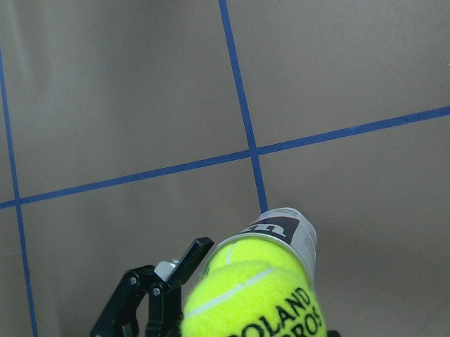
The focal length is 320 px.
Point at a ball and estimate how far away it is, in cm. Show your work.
Position in the image: (249, 298)
Endpoints: (187, 299), (315, 299)
Span in pixels = 315 - 187 = 128 px
Real span ≈ 5.1 cm
Depth = focal length * real span / span in pixels = 320 * 5.1 / 128 = 12.8 cm
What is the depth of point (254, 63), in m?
0.43
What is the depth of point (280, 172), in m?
0.41
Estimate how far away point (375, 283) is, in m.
0.38
